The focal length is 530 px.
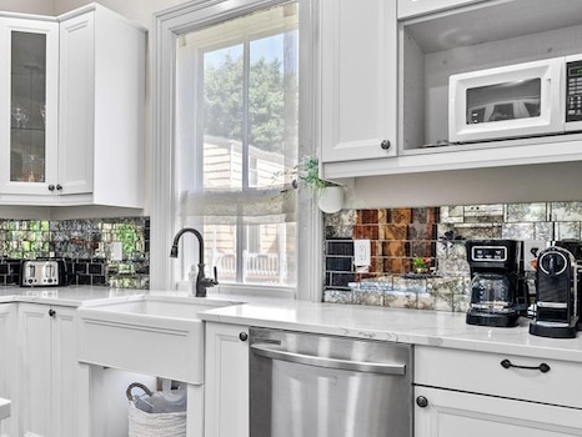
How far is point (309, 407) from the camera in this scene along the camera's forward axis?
1848mm

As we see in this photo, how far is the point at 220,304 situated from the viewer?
2612mm

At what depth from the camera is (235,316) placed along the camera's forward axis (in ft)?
6.60

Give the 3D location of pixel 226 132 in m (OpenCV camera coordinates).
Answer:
(-0.37, -0.48, 3.01)

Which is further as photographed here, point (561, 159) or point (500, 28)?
point (500, 28)

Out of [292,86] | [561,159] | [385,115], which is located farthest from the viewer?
[292,86]

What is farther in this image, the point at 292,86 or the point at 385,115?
the point at 292,86

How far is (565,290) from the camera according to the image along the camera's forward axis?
166 centimetres

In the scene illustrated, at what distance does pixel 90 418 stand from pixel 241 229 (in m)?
1.26

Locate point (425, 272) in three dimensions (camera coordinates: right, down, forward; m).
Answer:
(0.58, 0.24, 2.32)

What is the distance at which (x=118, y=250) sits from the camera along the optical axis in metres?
3.30

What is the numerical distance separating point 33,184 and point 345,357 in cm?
228

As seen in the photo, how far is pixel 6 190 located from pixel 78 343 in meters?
1.15

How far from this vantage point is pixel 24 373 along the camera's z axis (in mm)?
2703

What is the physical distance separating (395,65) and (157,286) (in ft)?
6.05

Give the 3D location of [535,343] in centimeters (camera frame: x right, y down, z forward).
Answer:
(70, 36, 155)

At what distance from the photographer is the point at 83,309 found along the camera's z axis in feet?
8.16

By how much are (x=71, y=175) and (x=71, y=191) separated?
0.10 meters

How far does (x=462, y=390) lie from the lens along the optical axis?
162cm

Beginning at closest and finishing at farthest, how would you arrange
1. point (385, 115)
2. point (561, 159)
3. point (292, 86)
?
point (561, 159)
point (385, 115)
point (292, 86)

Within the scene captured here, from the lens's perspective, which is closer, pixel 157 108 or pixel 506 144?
pixel 506 144

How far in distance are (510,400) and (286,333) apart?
750 mm

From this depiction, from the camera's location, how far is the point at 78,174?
3.03 m
